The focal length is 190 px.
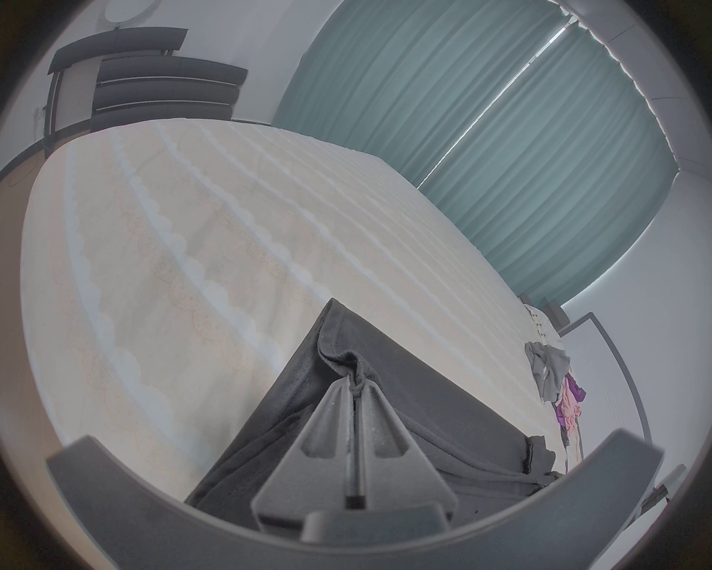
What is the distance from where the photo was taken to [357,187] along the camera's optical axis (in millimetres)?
433

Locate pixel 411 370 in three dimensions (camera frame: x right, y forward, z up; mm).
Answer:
(56, 176, -84)

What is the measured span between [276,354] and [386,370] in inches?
3.67

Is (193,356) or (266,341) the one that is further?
(266,341)

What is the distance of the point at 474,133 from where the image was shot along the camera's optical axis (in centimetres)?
99.8

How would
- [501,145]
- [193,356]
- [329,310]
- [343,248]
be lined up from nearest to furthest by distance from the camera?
[193,356], [329,310], [343,248], [501,145]

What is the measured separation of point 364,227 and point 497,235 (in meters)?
1.50

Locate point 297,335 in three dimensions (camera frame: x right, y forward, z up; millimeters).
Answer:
(-45, 145, -39)

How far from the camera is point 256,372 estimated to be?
0.365 ft

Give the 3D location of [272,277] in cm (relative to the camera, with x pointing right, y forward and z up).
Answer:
(-7.3, 16.1, 0.7)

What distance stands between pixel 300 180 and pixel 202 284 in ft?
0.84

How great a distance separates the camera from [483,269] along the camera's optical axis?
761 millimetres

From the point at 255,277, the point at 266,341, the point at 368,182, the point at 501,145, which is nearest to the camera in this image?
the point at 266,341

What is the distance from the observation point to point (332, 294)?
0.627 ft

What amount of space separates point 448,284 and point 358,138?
155.5cm

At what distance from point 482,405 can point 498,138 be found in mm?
1634

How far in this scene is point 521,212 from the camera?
44.08 inches

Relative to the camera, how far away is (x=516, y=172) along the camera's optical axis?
3.288 feet

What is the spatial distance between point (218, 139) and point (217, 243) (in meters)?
0.27

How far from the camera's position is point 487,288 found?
608 mm

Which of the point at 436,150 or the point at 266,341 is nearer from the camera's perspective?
the point at 266,341

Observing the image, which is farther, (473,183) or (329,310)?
(473,183)

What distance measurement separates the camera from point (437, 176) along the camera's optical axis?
1.26 meters
